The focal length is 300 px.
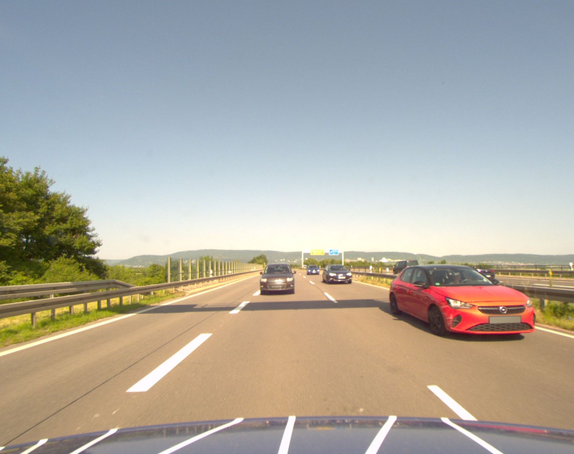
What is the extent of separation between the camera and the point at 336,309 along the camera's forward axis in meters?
10.1

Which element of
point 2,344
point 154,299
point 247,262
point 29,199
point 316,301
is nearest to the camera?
point 2,344

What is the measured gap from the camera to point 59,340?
7085mm

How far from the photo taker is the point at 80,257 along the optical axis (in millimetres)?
21162

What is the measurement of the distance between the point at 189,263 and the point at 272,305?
520 inches

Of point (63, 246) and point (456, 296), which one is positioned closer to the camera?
point (456, 296)

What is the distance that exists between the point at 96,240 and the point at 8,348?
1914 cm

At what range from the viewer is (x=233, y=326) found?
25.9ft

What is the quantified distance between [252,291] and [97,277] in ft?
41.3

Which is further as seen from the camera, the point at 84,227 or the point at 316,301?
the point at 84,227

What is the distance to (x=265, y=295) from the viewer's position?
601 inches

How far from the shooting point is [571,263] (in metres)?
21.4

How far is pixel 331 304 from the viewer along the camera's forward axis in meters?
11.5

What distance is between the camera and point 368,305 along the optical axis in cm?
1099

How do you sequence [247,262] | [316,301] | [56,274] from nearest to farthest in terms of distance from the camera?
[316,301], [56,274], [247,262]

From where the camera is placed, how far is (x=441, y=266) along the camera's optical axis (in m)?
42.4

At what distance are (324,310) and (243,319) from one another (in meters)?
2.92

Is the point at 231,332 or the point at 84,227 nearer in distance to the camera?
the point at 231,332

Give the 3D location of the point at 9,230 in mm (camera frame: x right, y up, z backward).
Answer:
(-13009, -273, -14352)

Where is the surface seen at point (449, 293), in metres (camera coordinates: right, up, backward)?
(4.09, -1.67, -7.21)

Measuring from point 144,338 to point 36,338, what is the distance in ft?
9.24

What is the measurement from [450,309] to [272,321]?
4.70 m

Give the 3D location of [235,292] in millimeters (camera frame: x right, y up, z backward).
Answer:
(-3325, -4239, -18873)
